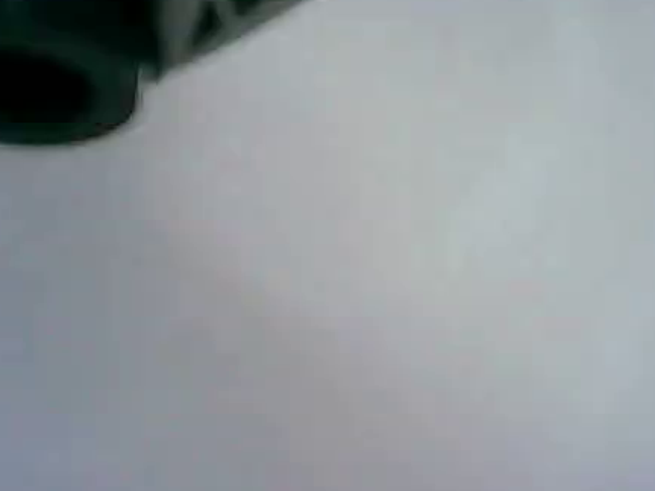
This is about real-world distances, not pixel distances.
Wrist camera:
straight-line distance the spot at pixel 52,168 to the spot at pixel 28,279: 3.1 centimetres
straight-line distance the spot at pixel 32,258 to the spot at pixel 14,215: 1.1 centimetres
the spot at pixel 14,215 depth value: 15.9 centimetres
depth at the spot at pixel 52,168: 15.3 centimetres
